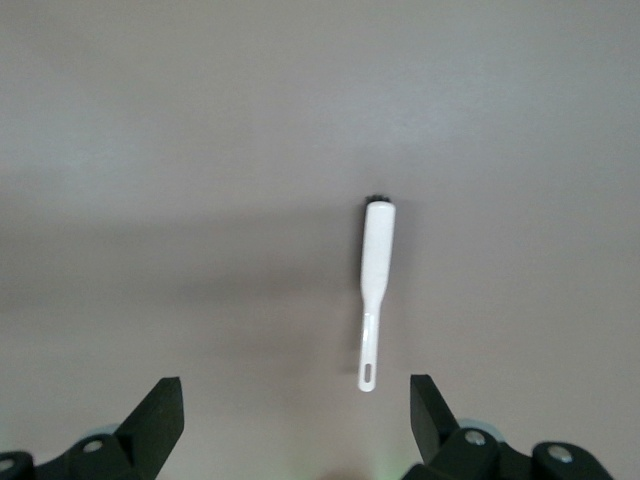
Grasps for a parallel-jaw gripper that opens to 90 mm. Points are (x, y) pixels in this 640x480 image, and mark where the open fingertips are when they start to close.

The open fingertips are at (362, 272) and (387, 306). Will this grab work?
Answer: No

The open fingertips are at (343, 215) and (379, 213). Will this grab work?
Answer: No

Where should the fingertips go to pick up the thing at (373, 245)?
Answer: [[354, 287], [390, 290]]

